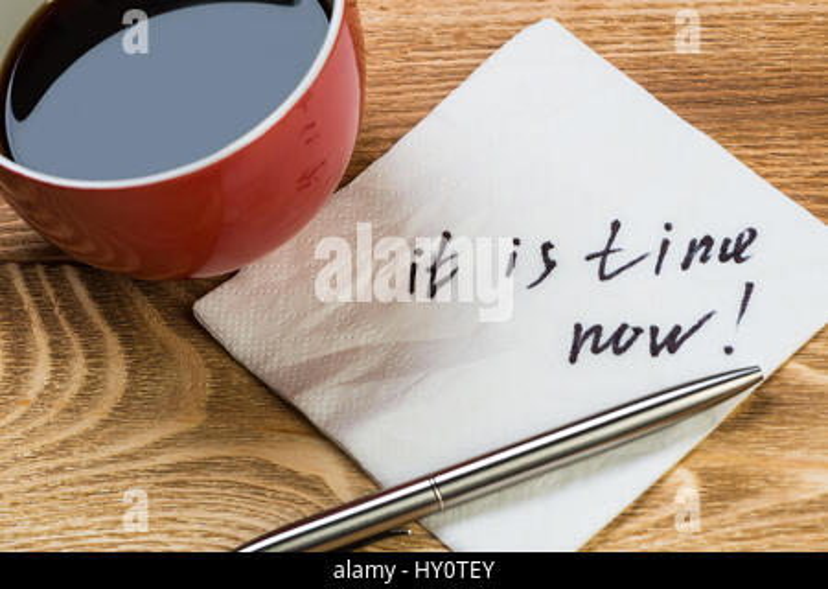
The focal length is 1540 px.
Input: Estimate how far from the lens the point at (313,183) is.
Output: Approximately 0.344 m
Input: Is the silver ballpoint pen at (503,466) less than 0.5 m out from the lens?
Output: Yes
Input: So how far is the point at (313,183) from the silver ballpoint pen at (503,466)?
Output: Approximately 0.076 m
Input: Could you work out the distance between the point at (637,418) and the point at (74,381)?
Output: Approximately 0.134 m
Input: What's the camera depth reading for the point at (637,418)?
Output: Approximately 0.349 m
Input: What distance is the point at (80,306) from the camera at?
Output: Approximately 0.380 m
Input: Depth of the point at (74,381) from the viewer?
Output: Approximately 0.371 m
